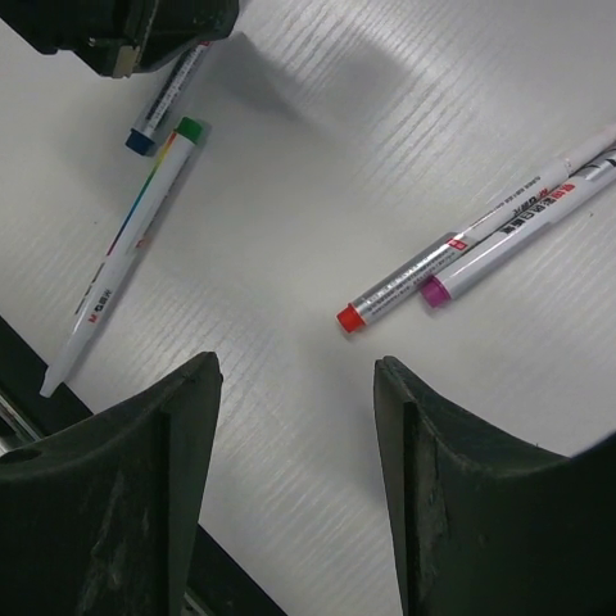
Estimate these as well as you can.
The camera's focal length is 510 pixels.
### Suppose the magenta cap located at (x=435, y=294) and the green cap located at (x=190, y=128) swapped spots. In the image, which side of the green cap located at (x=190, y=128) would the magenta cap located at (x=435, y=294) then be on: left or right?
Left

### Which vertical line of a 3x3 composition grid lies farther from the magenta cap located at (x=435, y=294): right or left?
Left

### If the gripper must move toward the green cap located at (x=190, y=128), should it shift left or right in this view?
Left

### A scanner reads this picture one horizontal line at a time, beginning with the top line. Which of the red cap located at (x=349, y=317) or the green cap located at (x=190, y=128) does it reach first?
The green cap

